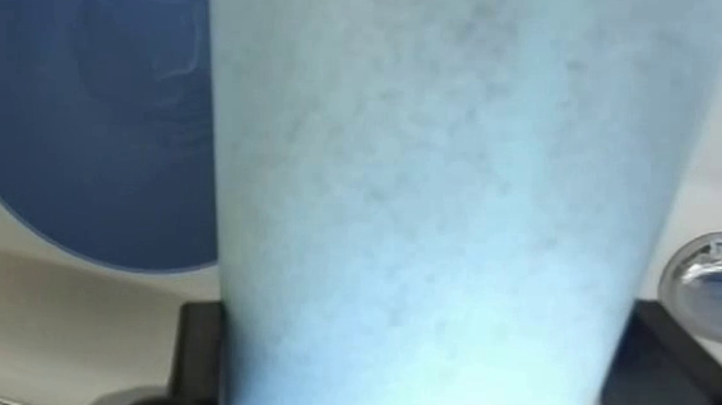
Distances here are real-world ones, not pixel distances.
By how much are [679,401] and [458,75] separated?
0.065 m

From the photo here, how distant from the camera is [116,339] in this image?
1.580ft

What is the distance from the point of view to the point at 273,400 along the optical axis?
0.140 metres

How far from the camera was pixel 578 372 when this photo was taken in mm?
139

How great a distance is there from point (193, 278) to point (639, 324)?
0.375m

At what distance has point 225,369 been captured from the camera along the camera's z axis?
0.148 meters

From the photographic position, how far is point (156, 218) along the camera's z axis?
0.445 m

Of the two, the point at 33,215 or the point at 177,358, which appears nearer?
the point at 177,358

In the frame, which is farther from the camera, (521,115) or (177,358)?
(177,358)

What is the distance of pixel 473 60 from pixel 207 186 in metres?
0.352

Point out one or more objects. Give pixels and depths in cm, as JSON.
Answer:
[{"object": "grey cup", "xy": [470, 96], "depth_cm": 11.2}]

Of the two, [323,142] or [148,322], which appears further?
[148,322]

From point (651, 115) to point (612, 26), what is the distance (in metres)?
0.015

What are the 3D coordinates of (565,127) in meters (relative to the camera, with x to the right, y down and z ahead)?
(0.024, -0.009, 0.115)

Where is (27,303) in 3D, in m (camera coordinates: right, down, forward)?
(-0.181, 0.055, 0.489)

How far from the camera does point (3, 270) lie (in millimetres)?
505

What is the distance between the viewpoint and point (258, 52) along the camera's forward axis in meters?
0.122

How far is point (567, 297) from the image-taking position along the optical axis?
0.129 m
